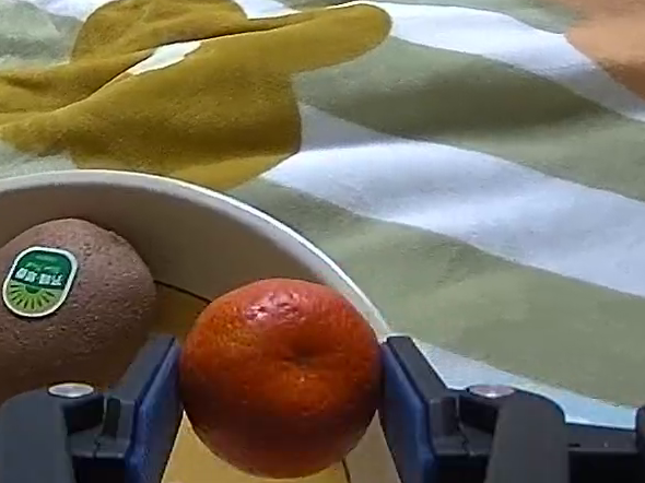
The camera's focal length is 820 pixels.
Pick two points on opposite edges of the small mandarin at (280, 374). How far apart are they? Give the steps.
Physical span ≈ 3.4 cm
Opposite edges: (280, 278), (280, 479)
Apparent span = 479 - 278 = 201 px
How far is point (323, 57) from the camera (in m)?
0.551
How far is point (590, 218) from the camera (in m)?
0.470
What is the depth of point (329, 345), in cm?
12.9
